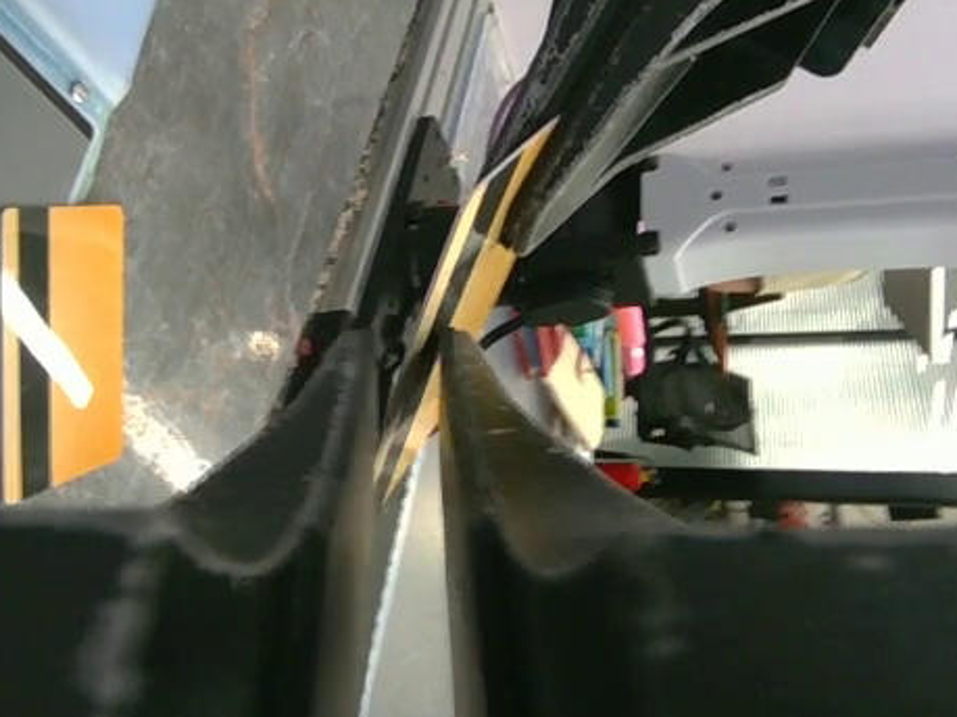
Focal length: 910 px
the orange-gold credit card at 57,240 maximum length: 8.5 cm.
